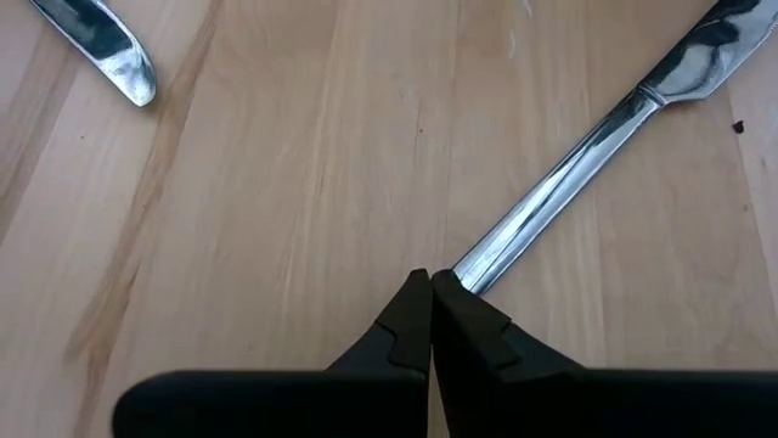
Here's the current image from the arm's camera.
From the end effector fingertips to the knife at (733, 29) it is 5 in.
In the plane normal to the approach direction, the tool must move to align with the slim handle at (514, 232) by 1 in right and 1 in up.
